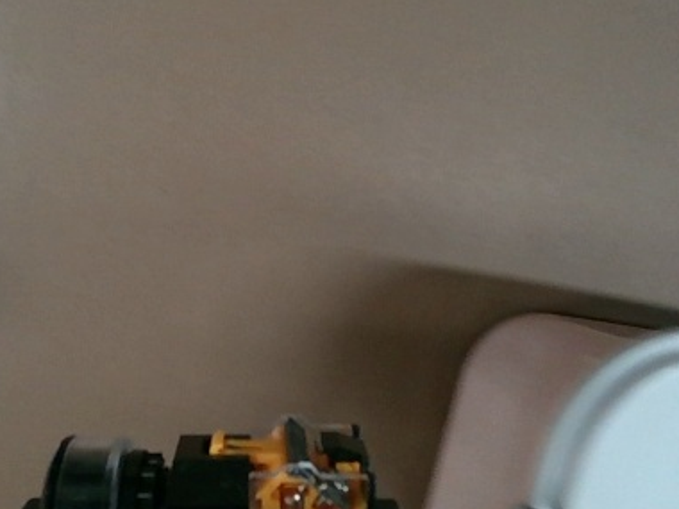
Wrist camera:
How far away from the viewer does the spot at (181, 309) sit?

38.8 cm

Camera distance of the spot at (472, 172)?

42.1 cm

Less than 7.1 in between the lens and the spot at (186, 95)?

No

